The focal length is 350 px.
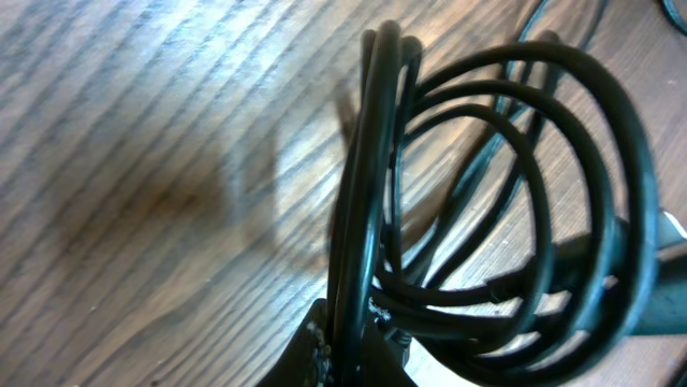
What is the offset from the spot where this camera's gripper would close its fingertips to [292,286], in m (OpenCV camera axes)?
(-0.020, 0.004, 0.048)

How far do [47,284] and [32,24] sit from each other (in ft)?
0.257

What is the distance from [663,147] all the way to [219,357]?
11.52 inches

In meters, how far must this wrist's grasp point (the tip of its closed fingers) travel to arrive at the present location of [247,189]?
0.060

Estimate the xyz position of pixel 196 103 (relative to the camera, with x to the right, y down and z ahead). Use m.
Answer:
(-0.050, -0.031, 0.118)

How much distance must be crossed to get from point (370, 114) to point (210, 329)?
10.9 centimetres

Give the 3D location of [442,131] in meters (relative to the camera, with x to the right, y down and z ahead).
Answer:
(0.045, -0.028, 0.158)

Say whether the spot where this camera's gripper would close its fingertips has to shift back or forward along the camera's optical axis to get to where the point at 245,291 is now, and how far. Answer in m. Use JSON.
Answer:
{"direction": "forward", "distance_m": 0.041}

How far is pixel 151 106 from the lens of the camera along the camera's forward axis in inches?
4.43

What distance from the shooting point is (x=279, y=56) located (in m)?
0.125

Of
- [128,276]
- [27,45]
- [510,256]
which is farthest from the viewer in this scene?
[510,256]

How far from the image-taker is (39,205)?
0.106 meters

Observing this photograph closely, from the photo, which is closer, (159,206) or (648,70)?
(159,206)

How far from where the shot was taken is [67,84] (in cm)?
10.3

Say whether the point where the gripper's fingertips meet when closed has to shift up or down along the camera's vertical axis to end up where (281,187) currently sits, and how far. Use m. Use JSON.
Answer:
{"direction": "up", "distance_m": 0.036}

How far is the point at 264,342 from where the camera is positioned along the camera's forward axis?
143mm

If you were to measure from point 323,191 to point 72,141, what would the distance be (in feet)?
0.277

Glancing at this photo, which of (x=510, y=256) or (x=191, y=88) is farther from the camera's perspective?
(x=510, y=256)

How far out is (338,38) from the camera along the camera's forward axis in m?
0.132

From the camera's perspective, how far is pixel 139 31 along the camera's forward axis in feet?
0.353

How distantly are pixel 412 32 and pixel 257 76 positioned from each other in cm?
6.7

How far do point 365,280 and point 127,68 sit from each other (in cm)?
10.0

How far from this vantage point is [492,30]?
158 mm

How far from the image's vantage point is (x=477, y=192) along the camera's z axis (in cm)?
17.3

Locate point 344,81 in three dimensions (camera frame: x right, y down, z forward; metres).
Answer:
(0.000, -0.044, 0.136)

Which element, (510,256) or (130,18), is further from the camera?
(510,256)

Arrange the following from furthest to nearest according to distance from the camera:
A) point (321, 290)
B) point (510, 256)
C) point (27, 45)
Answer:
1. point (510, 256)
2. point (321, 290)
3. point (27, 45)
